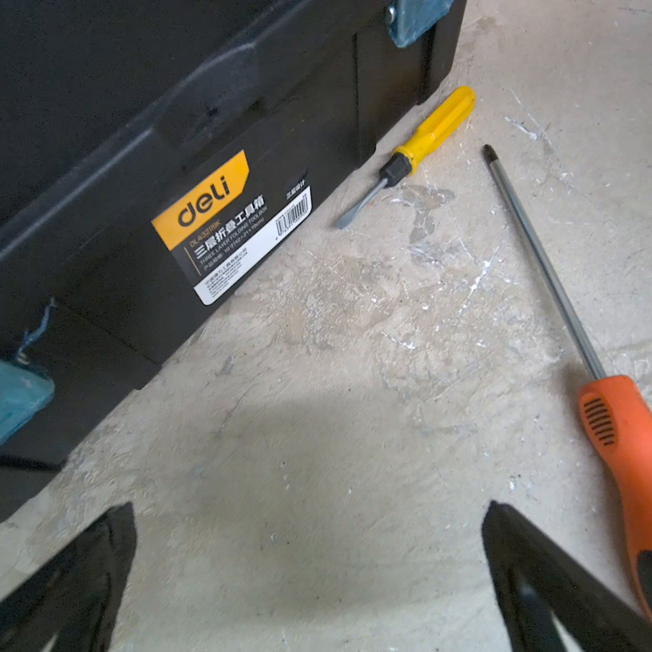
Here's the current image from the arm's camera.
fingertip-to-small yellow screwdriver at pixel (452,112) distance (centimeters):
24.1
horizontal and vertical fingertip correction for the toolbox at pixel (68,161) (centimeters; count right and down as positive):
-7.4, -7.8
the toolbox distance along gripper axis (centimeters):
5.6
